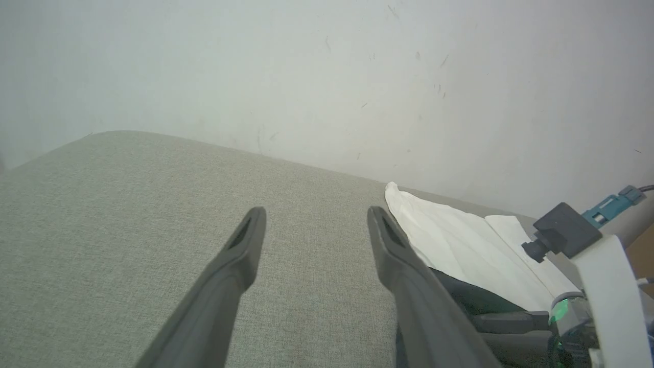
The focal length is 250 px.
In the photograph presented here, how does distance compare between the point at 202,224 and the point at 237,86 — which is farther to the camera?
the point at 237,86

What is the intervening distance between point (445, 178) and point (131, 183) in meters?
0.702

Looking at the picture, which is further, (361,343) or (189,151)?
(189,151)

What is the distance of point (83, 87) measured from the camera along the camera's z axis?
1.903ft

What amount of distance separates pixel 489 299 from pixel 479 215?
0.961 feet

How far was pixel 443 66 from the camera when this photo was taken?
0.565 meters

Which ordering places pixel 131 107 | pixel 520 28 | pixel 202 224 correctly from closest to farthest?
pixel 202 224
pixel 520 28
pixel 131 107

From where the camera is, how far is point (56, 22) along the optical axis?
51.2cm

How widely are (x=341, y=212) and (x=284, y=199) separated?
83 millimetres

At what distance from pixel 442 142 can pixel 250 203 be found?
0.533 metres

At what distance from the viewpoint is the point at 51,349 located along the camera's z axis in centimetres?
15.7

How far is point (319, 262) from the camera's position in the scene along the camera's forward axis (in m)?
0.269

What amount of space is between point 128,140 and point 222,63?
0.256 meters

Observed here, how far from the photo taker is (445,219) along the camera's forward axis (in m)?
0.427

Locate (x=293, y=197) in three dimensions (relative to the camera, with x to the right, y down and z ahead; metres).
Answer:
(-0.046, 0.027, 0.367)

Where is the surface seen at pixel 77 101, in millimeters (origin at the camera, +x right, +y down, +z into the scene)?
(-615, -192, 596)

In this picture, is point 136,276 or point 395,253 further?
point 136,276

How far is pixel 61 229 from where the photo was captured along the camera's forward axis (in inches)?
9.19

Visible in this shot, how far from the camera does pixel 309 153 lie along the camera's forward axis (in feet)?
2.180

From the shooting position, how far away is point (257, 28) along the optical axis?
1.728 ft

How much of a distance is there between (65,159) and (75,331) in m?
0.297

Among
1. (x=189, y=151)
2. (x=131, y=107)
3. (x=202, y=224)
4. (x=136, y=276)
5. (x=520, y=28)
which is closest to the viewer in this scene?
(x=136, y=276)

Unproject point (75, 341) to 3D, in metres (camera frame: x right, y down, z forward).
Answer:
(-0.174, 0.113, 0.164)
